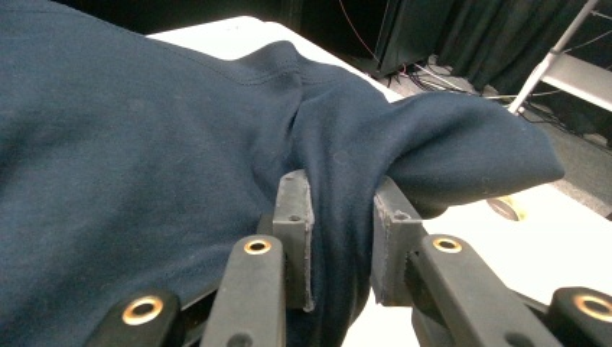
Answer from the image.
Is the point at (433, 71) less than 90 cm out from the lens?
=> nope
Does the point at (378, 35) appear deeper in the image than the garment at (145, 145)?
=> yep
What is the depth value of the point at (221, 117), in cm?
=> 12.2 cm
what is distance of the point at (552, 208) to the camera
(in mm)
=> 382 mm
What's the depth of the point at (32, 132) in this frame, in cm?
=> 8.1 cm
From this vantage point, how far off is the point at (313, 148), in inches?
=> 4.3 in
